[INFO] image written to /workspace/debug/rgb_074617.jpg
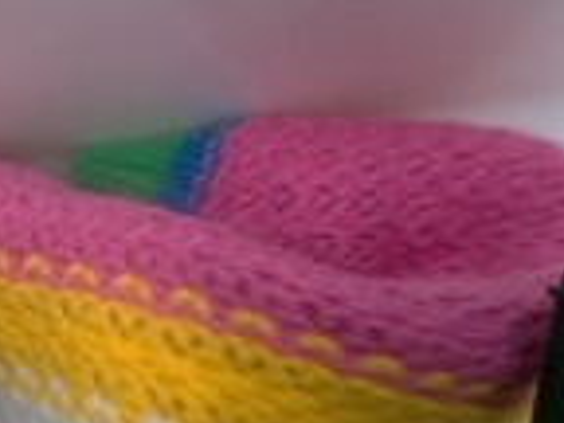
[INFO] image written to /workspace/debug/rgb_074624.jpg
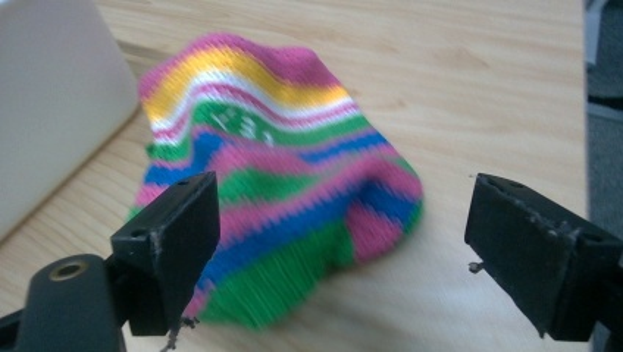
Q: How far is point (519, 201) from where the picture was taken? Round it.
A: 8 cm.
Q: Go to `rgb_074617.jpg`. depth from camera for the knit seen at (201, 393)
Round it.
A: 10 cm.
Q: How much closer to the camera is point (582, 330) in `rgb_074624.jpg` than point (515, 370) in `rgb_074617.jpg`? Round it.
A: 3 cm.
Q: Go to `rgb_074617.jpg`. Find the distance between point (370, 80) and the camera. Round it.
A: 15 cm.
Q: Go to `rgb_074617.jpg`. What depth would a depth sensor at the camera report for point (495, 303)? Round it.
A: 10 cm.
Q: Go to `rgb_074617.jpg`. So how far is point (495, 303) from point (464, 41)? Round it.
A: 5 cm.
